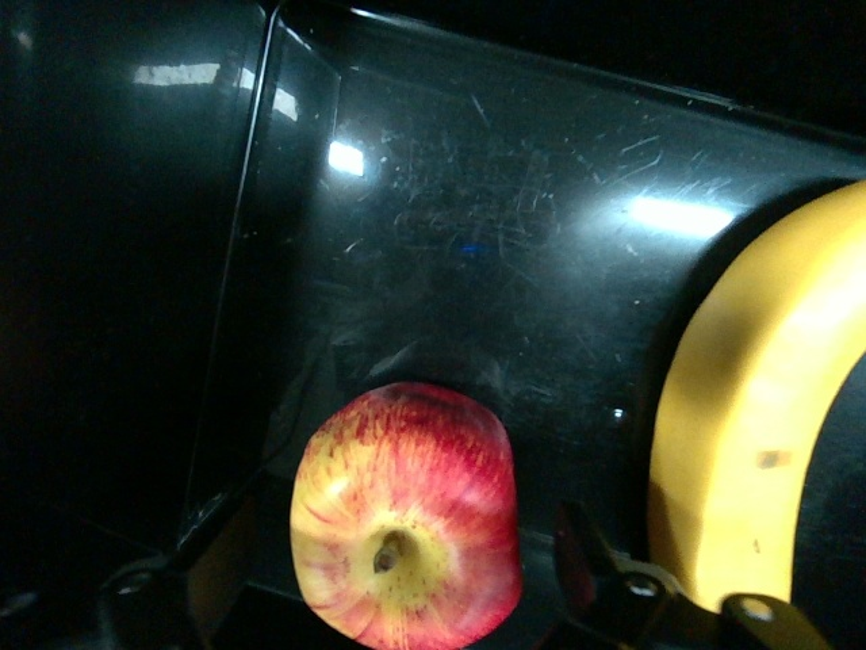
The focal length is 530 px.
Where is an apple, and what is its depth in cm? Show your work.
Position in the image: (403, 515)
Edge pixels: (289, 526), (516, 509)
Apparent size = sqrt((516 - 289)^2 + (526 - 509)^2) = 228 px
Actual size ≈ 5.9 cm
Distance = focal length * actual size / apparent size = 530 * 5.9 / 228 = 13.7 cm
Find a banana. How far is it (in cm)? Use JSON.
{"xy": [771, 345], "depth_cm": 13.6}
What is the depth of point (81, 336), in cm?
20.0
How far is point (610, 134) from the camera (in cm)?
16.8
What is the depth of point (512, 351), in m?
0.184
